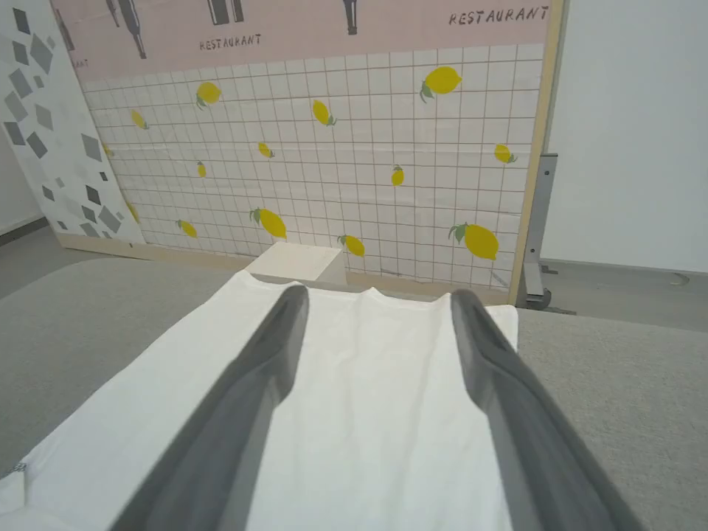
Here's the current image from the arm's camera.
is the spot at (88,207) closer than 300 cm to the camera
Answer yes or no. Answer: yes
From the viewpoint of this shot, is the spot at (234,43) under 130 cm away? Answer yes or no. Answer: yes
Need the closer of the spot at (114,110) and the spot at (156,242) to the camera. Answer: spot at (114,110)
